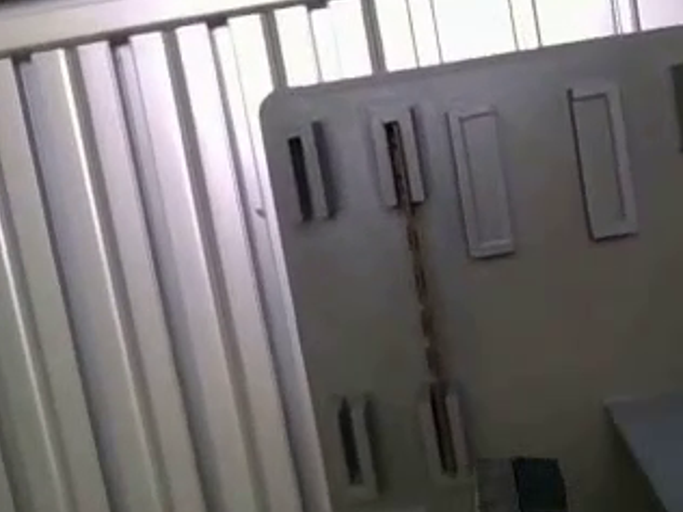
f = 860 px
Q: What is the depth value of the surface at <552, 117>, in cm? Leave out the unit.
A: 32.0
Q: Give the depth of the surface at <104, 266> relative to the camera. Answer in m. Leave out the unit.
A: 0.359
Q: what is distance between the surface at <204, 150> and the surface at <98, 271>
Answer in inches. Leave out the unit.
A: 2.6
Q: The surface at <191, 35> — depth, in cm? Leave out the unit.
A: 34.2
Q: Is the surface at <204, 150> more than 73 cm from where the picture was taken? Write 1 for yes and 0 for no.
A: 0
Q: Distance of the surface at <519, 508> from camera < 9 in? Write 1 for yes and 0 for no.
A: 1
